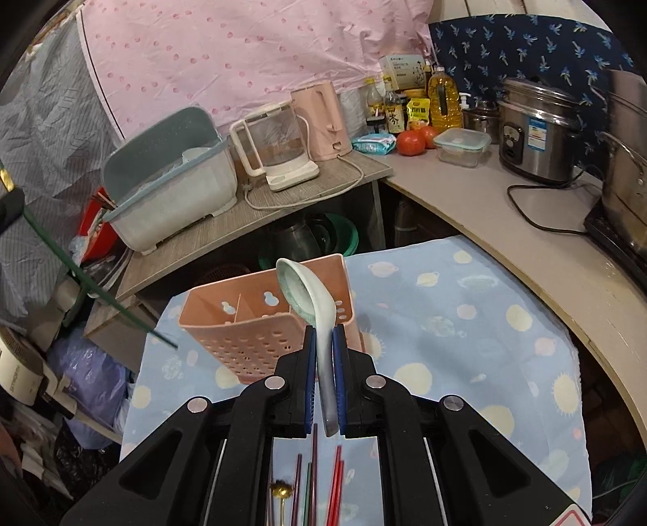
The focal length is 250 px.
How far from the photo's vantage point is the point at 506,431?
18.3 centimetres

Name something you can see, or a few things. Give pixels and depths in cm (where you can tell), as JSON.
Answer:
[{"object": "counter", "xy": [283, 198], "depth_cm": 58.2}, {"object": "holder", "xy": [250, 336], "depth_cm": 23.6}, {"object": "dish rack", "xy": [170, 182], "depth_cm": 49.0}, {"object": "small gold spoon", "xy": [281, 491]}, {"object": "kettle", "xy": [275, 146], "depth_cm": 59.8}, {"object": "blue dotted cloth", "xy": [465, 331], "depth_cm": 29.5}]

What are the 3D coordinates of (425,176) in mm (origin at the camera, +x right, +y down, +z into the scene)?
(250, -240, 562)

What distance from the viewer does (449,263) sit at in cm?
39.6

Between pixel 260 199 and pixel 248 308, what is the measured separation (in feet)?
1.327

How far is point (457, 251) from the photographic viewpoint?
412 mm

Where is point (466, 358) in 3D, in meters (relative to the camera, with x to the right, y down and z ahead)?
(0.177, 0.108, 0.266)

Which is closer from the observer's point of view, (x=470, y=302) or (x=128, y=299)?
(x=470, y=302)

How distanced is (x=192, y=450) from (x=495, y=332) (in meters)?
0.357

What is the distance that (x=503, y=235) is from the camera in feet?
1.176

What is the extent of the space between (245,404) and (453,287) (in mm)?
368

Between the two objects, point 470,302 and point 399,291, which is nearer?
point 470,302

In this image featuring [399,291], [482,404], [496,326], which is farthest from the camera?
[399,291]

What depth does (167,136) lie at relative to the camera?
0.560m

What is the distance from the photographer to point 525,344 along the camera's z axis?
0.252m

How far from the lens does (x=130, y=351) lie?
67.3 centimetres

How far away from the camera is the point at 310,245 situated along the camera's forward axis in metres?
0.783

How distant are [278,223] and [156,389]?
0.553 meters
